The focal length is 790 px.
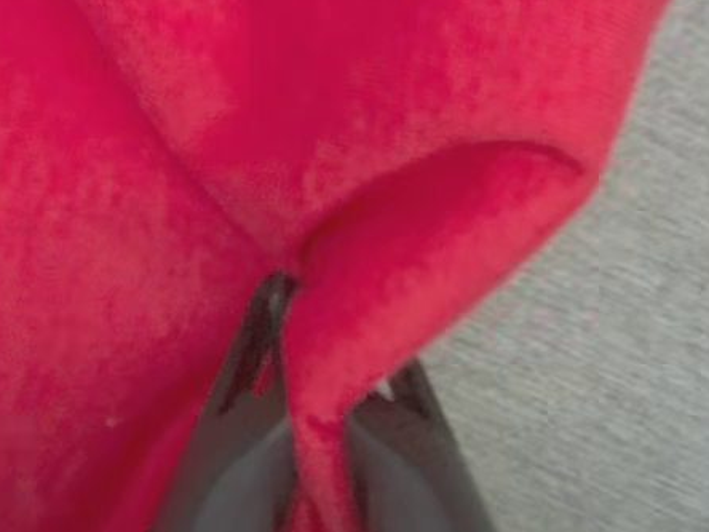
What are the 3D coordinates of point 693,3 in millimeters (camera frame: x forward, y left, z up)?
(132, -56, 44)

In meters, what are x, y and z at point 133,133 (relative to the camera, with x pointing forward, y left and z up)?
(0.119, 0.035, 0.021)

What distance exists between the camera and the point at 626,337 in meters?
0.14

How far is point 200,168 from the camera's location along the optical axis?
11.5 centimetres

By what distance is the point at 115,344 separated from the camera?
0.12 metres

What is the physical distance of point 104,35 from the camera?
113 mm

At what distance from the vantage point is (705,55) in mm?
133

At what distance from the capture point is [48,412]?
122mm

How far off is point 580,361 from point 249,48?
75 millimetres

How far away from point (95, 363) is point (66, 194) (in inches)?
1.07

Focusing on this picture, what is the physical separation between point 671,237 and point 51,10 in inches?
4.22

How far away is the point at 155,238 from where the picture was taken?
120 millimetres

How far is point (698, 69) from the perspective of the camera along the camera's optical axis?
13.3 centimetres

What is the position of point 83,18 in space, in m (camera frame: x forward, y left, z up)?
(0.115, 0.042, 0.038)

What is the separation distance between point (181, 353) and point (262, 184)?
3.1cm

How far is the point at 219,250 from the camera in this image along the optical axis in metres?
0.12
